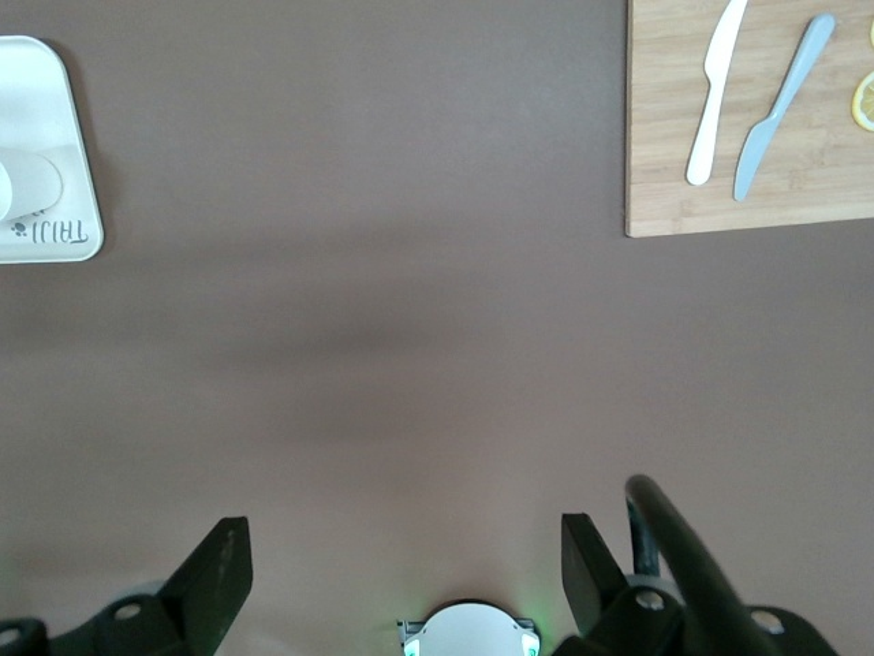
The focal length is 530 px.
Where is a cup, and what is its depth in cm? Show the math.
Pixel: (32, 185)
Endpoints: (31, 153), (31, 213)
Size in pixels = 213 - 153 = 60 px
Real size: about 6.0 cm
Distance from the camera = focal length * real size / size in pixels = 530 * 6.0 / 60 = 53.0 cm
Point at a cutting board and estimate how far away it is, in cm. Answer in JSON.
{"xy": [814, 176], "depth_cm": 53.8}
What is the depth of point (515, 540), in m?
0.685
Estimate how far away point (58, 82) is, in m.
0.526
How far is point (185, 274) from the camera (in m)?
0.587
